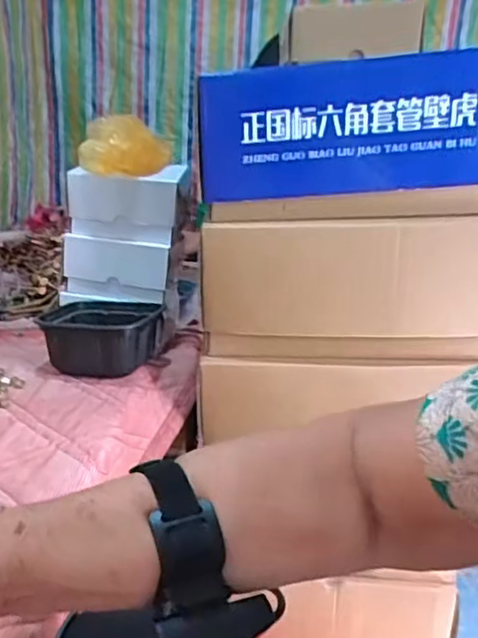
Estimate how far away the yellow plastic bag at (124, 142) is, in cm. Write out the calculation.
Edges: (77, 150), (172, 157)
Real size: about 14.8 cm
Size in pixels = sqrt((172 - 77)^2 + (157 - 150)^2) = 95 px
Focal length: about 610 px
Distance from the camera = focal length * real size / size in pixels = 610 * 14.8 / 95 = 95.0 cm
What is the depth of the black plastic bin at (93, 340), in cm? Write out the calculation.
Edges: (37, 323), (164, 323)
Real size: about 19.2 cm
Size in pixels = 164 - 37 = 127 px
Distance from the camera = focal length * real size / size in pixels = 610 * 19.2 / 127 = 92.2 cm
